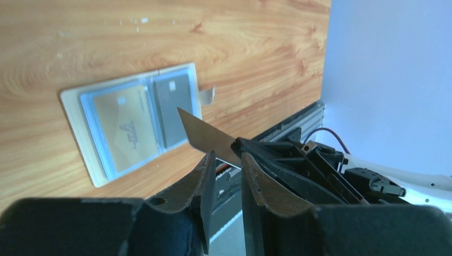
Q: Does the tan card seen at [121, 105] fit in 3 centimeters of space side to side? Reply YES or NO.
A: NO.
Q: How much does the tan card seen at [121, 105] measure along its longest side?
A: Around 8.4 centimeters.
